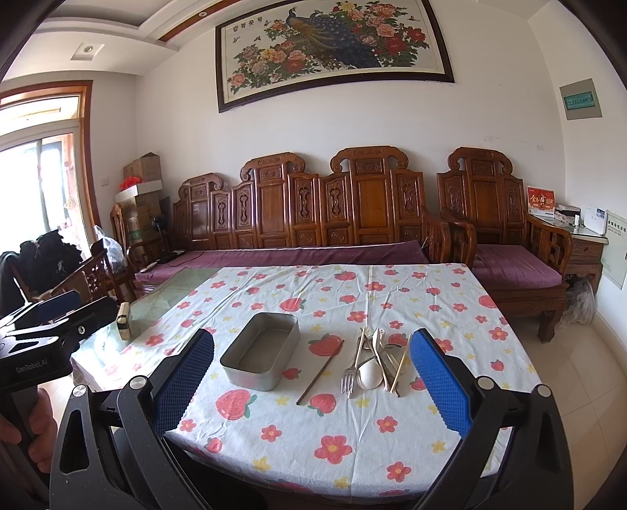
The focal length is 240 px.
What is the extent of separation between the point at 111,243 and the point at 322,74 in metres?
2.125

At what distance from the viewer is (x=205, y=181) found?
1.819 metres

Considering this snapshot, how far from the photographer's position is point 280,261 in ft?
4.713

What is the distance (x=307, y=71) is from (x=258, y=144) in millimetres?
681

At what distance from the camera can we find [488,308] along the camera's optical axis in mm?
556

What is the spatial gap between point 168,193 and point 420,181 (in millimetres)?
2210

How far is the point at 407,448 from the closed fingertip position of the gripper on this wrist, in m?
0.322

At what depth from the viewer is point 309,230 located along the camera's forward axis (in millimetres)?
1649

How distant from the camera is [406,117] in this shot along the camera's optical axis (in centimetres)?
130.9

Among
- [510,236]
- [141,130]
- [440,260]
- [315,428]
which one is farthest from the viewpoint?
[141,130]

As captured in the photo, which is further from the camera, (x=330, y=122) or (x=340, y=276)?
(x=330, y=122)

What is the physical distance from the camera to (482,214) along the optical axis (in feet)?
4.218

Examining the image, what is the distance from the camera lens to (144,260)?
5.409ft

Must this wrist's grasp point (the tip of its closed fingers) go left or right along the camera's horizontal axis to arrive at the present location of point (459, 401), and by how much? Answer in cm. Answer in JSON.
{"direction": "right", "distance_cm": 5.2}

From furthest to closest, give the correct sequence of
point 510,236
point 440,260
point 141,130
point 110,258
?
point 141,130 → point 110,258 → point 510,236 → point 440,260

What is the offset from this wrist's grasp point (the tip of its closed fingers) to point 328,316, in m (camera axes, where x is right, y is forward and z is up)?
(0.045, 0.532, -0.107)

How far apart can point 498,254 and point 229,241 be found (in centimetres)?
188.9

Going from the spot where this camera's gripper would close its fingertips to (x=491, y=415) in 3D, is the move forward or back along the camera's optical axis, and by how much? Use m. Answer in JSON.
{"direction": "back", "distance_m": 0.081}

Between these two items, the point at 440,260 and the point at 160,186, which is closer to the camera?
the point at 440,260

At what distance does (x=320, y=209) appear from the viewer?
1605 millimetres

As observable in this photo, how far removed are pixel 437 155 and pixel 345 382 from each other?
5.047 ft

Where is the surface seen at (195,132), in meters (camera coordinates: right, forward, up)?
(-1.022, 1.716, 1.160)

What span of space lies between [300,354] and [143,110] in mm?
2872

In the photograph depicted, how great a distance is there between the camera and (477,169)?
1.242 m

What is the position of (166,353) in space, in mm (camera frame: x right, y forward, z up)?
(-400, 544, -244)

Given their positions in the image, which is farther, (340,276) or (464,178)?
(464,178)

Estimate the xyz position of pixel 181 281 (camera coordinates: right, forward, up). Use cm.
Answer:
(-62.3, 103.2, -7.9)
